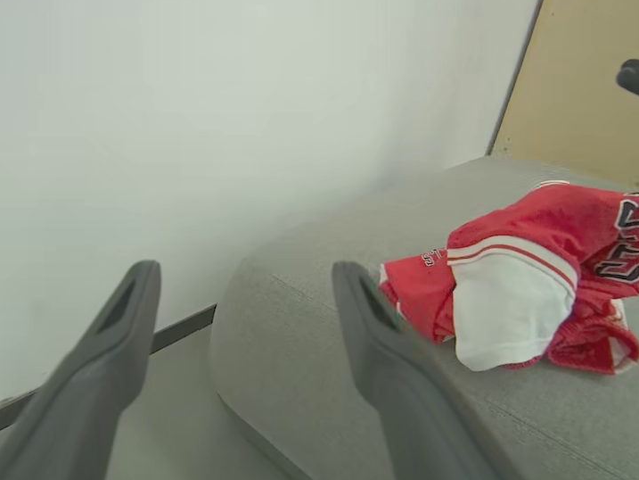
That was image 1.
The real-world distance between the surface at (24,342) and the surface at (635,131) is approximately 73.0 inches.
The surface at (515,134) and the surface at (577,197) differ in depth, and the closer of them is the surface at (577,197).
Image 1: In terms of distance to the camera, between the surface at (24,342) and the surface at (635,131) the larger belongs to the surface at (635,131).
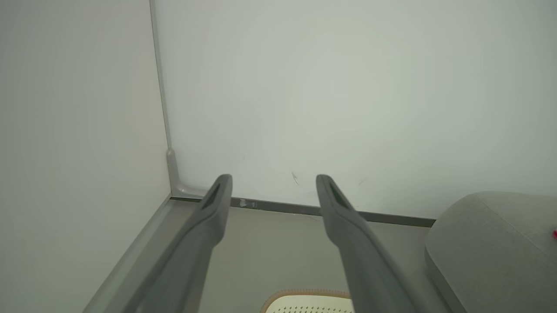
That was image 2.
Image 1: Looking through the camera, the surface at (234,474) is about 27.4 inches away.
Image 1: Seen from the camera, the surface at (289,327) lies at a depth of 22.2 inches.
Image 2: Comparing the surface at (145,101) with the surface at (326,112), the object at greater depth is the surface at (326,112).
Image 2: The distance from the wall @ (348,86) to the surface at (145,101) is 25.6 inches.
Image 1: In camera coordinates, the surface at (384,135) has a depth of 51.5 inches.
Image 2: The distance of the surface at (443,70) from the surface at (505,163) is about 19.5 inches.
